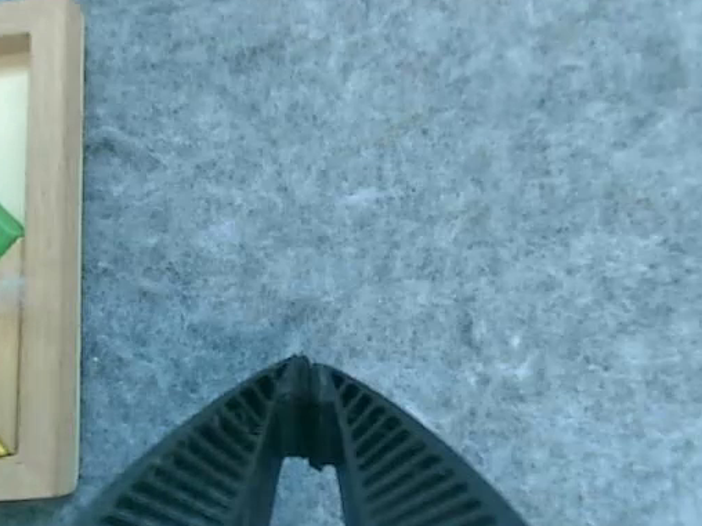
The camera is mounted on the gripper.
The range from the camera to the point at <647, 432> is 131 mm.
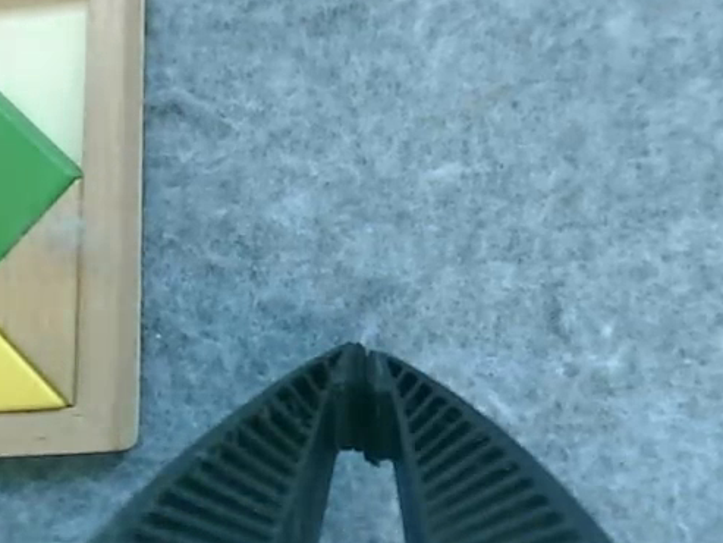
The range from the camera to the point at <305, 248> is 147 mm.
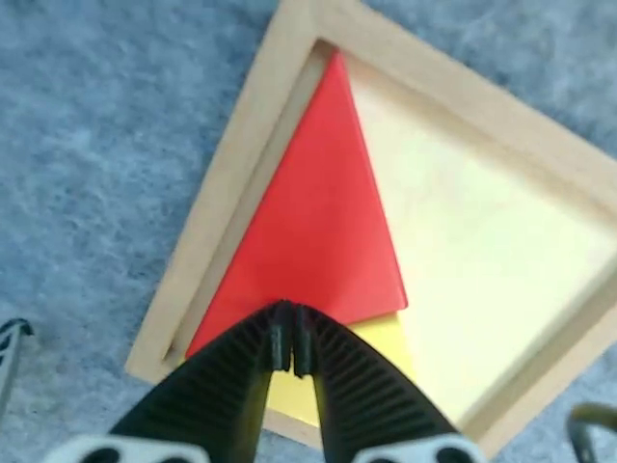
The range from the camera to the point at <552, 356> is 129 mm.
